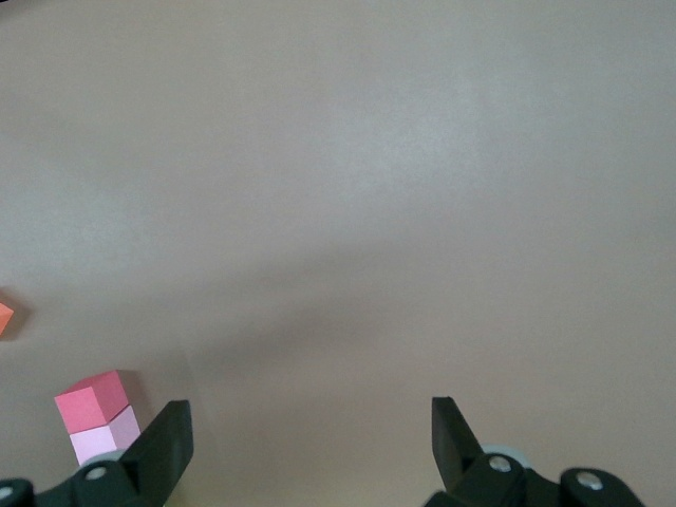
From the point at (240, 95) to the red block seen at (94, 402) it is 47.2 cm.
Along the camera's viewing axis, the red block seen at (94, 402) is 55.9 cm out.
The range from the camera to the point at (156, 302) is 62.0 cm.
